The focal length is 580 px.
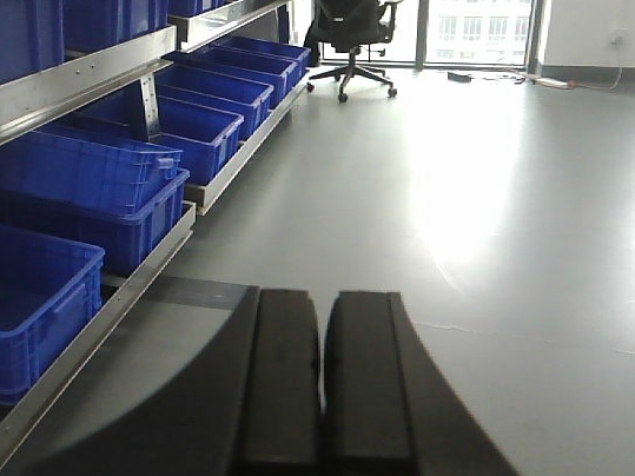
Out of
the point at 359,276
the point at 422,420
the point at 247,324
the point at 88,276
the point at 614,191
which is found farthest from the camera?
the point at 614,191

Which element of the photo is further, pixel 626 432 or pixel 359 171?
pixel 359 171

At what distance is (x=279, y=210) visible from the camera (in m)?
2.348

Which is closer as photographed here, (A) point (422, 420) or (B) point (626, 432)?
(A) point (422, 420)

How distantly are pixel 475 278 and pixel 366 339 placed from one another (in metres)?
1.876

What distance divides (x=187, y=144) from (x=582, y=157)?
2.062 metres

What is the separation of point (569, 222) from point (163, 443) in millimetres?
2383

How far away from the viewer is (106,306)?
123.3 centimetres

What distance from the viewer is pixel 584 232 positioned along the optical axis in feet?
7.160

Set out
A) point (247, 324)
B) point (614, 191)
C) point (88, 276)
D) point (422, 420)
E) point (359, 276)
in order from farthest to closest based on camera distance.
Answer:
point (614, 191) > point (359, 276) > point (88, 276) > point (247, 324) > point (422, 420)

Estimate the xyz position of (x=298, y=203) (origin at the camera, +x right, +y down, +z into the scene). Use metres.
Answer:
(-0.080, -0.145, 2.423)

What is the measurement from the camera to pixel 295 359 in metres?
0.097

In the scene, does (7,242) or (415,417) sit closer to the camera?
(415,417)

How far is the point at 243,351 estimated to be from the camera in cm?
9.6

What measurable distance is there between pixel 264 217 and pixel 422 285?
27.53 inches

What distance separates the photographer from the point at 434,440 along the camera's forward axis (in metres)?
0.078

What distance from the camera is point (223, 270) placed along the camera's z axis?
1.953 meters

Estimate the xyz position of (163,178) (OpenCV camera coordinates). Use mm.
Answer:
(-380, -146, 1420)

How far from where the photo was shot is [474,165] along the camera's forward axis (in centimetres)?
284.9

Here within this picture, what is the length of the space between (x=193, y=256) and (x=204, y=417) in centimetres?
200.7

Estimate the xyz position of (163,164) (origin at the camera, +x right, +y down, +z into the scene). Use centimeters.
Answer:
(-37.0, -17.6, 138.1)

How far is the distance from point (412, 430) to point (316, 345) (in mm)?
27

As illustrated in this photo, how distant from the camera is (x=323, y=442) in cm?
8.2
